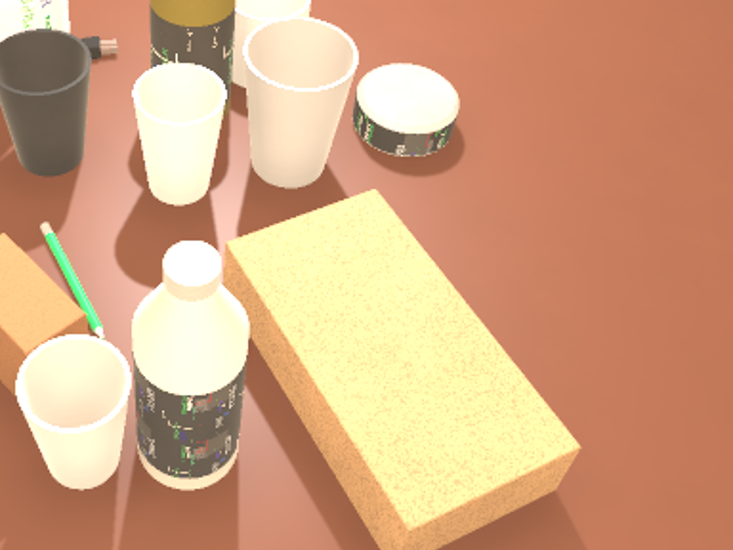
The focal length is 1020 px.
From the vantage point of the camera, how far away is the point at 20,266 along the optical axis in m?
0.630

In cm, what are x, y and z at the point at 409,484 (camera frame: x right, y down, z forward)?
(2.3, 11.9, 60.9)

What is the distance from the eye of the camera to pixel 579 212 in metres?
0.842

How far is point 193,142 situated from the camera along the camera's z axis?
727 millimetres

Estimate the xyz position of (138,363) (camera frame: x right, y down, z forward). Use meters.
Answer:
(-0.126, 0.049, 0.559)

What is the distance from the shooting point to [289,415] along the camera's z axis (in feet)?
2.259

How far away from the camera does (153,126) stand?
714mm

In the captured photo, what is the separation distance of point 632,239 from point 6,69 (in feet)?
1.645

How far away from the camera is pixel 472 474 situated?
0.619m

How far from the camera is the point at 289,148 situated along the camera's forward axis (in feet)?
2.533

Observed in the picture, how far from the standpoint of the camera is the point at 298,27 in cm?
77.3

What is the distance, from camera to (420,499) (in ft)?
1.981

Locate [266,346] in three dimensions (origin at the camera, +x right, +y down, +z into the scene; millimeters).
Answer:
(-68, 49, 699)
